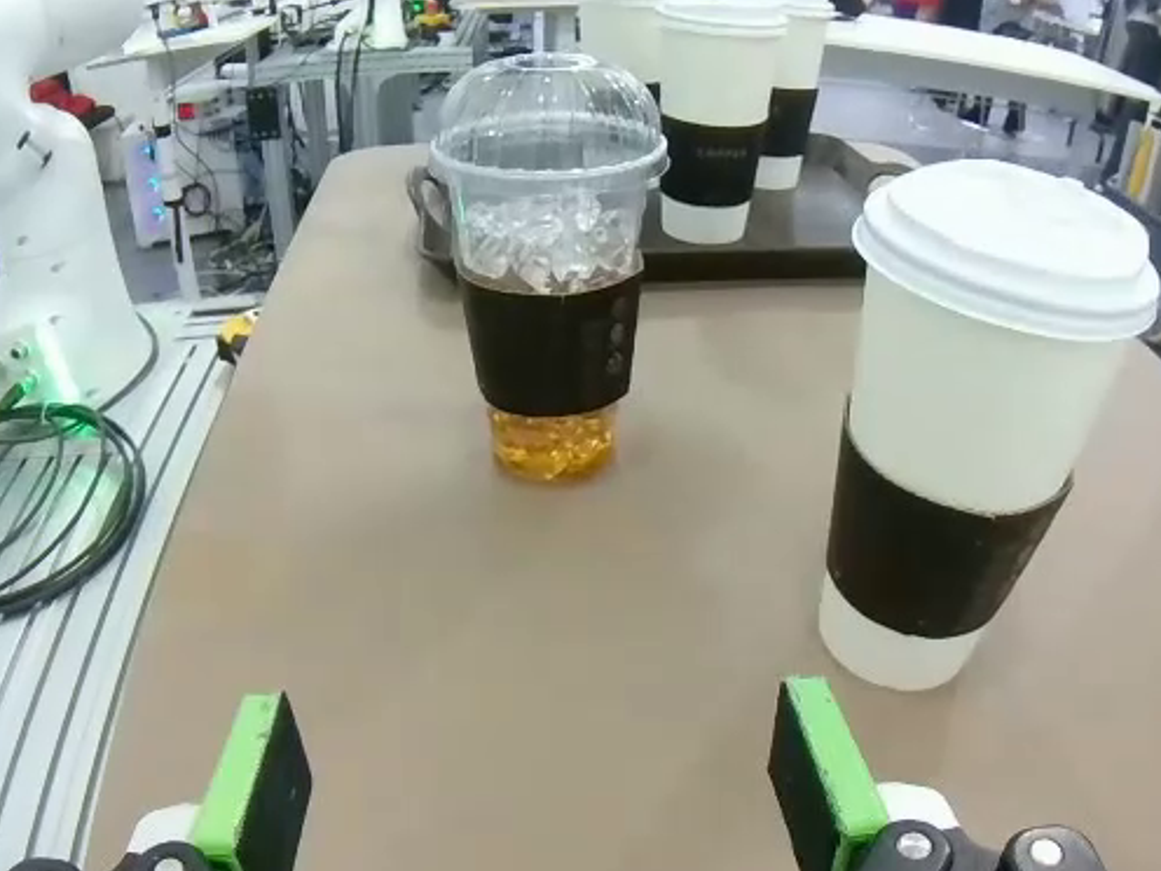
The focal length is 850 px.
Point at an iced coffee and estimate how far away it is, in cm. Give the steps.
Pixel: (551, 291)
Edges: (451, 248), (638, 279)
Span in the image = √((638 - 451)² + (279 - 248)²) = 190 px
True span ≈ 7.5 cm
Depth = focal length · true span / span in the image = 850 · 7.5 / 190 = 33.6 cm
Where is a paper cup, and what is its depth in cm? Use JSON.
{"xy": [977, 424], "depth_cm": 21.3}
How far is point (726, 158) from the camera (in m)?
0.543
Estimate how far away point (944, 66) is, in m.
1.755
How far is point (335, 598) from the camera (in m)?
0.312
